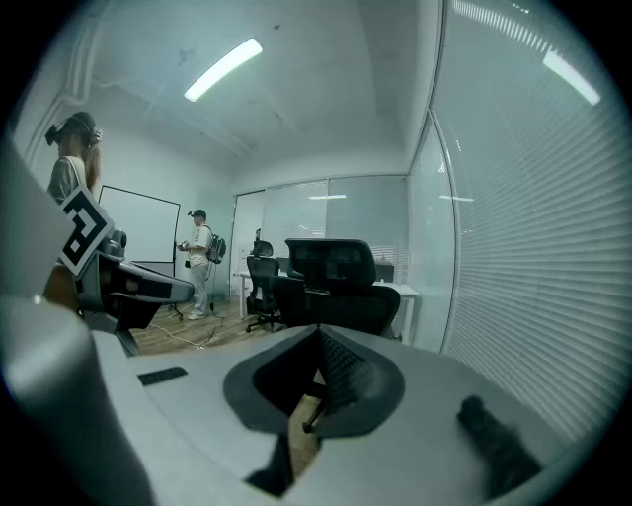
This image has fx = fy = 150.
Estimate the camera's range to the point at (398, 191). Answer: I'd estimate 201.5cm.
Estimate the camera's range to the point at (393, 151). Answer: I'd estimate 204.4cm.
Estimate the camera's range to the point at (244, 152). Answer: I'd estimate 316.2cm.
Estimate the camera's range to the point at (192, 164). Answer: I'd estimate 225.7cm.
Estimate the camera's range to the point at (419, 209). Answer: I'd estimate 158.4cm.
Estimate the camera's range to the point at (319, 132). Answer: I'd estimate 251.1cm.
